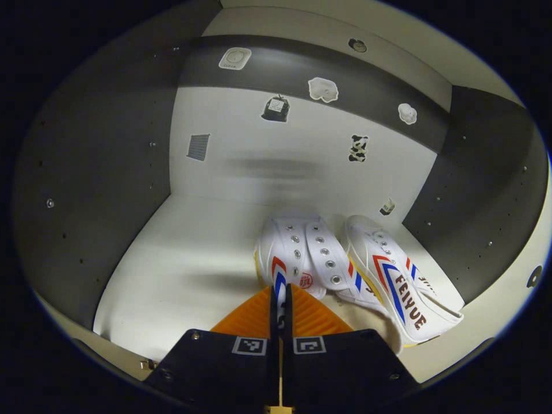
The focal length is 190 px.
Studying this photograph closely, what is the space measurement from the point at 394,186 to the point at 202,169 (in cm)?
34.6

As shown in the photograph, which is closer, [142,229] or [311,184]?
[142,229]

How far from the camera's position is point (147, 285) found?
127 millimetres

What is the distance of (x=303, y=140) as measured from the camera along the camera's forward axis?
24.8cm

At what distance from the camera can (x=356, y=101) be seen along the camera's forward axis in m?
0.208

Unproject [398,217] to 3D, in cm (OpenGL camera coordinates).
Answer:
(28.1, -2.6, -35.6)

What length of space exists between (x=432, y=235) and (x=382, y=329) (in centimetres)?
27.6

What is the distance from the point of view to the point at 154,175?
203 millimetres

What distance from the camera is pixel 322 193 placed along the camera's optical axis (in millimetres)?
304

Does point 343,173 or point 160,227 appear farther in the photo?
point 343,173

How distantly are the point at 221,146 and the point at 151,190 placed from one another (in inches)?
4.74

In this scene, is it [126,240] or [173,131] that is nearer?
[126,240]

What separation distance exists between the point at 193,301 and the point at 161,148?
0.216 m

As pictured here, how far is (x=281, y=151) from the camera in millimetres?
257

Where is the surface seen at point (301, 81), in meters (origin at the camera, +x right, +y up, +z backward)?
(0.033, 0.193, -0.192)

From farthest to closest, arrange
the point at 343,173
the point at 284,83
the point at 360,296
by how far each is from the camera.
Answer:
1. the point at 343,173
2. the point at 284,83
3. the point at 360,296

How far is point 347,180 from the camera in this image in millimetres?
292

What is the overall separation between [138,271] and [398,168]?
42.1cm

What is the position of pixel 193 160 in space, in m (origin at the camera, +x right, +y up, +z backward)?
(-0.125, 0.081, -0.251)

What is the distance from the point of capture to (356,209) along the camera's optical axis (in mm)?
331

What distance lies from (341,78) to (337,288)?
0.965ft

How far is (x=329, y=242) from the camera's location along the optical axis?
0.186m

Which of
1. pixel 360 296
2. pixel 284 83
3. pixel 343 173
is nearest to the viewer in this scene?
pixel 360 296
